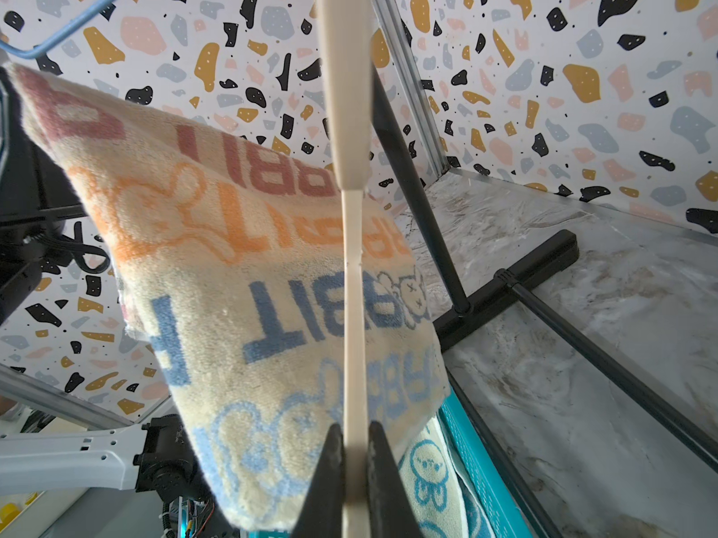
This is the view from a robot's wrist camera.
Would pixel 518,485 be more than 600 mm from the camera in this shot?
no
From where this photo was taken, how far away is pixel 572,439? Tell me briefly.
In camera coordinates, pixel 572,439 has a depth of 330 mm.
Estimate the real-world distance between pixel 572,439 and pixel 544,415. Tell me briefly.
The distance of pixel 572,439 from pixel 544,415 is about 32 mm.
Looking at this photo, what's the depth of pixel 544,415? Tell me briefly.
The depth at pixel 544,415 is 355 mm.
Looking at this photo, is pixel 613,404 farther from the camera than pixel 599,52?
no
Pixel 154,31 is how far from the camera? Answer in a sentence.
In this image, the depth of pixel 154,31 is roughly 501 mm.
What's the as-the-crow-flies distance from pixel 518,485 to pixel 154,31? Answer in a sentence.
The actual distance between pixel 518,485 and pixel 154,31 is close to 792 mm.
